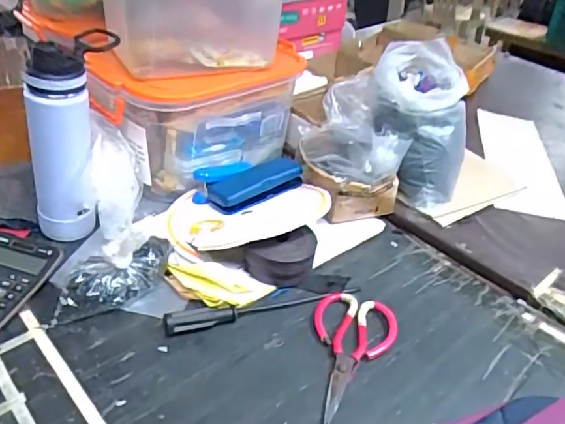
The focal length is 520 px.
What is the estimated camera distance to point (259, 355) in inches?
23.74

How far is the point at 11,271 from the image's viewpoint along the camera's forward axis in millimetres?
654

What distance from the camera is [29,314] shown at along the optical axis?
61.9cm

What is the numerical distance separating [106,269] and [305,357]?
0.260m

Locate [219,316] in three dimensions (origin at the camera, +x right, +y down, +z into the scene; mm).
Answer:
(-77, 128, 629)

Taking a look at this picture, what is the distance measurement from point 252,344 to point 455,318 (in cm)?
27.7

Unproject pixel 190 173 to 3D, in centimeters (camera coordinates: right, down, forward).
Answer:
(-14.5, -6.0, 80.8)

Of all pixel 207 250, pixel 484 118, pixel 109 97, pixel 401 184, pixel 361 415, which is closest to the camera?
pixel 361 415

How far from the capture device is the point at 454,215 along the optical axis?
843 millimetres

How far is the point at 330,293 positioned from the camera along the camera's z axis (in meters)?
0.685

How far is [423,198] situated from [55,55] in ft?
1.884

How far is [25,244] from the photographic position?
2.259 ft

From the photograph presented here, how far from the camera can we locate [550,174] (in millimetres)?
952

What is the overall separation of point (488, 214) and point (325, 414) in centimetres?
47.8

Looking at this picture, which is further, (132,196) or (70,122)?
(132,196)

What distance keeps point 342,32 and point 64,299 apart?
857 mm

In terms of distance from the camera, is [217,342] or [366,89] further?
[366,89]

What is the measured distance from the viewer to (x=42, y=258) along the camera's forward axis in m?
0.666

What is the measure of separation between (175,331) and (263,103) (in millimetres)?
415

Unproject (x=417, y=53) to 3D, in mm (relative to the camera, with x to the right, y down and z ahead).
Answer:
(229, -269, 875)

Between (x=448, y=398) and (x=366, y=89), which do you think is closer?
(x=448, y=398)

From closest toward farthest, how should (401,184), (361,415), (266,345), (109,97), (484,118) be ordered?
(361,415), (266,345), (109,97), (401,184), (484,118)

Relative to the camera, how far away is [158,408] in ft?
1.770
